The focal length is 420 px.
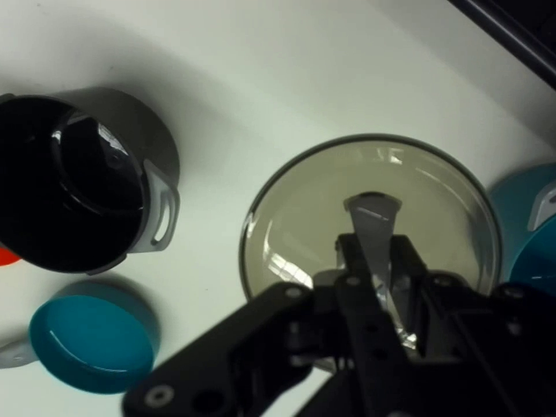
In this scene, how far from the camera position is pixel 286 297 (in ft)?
0.39

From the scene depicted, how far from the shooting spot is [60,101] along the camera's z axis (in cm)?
24.0

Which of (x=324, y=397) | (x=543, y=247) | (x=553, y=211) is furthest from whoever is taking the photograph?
(x=543, y=247)

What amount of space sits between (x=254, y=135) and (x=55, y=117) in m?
0.14

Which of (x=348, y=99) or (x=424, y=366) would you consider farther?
(x=348, y=99)

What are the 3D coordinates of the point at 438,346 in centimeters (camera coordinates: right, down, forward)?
(4.2, 3.6, 11.0)

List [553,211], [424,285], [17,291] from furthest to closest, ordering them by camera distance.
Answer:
[17,291] > [553,211] > [424,285]

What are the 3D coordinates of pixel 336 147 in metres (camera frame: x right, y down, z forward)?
(0.024, -0.025, 0.174)

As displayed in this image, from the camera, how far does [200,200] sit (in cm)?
35.2

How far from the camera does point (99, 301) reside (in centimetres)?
39.9

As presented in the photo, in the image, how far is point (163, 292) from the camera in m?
0.39

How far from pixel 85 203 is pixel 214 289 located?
130mm

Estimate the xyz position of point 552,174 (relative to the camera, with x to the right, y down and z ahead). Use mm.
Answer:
(184, -23, 280)

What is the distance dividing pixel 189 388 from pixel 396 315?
8.7 centimetres

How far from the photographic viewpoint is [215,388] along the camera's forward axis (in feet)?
0.29

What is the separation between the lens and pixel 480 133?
312 mm

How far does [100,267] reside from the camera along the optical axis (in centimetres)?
27.5

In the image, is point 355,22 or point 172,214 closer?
point 172,214

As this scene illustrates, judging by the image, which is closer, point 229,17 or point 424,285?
point 424,285

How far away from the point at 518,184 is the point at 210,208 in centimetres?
23.6

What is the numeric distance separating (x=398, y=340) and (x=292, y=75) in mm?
248

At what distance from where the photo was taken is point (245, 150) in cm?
33.2

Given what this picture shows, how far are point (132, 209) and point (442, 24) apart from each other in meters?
0.27
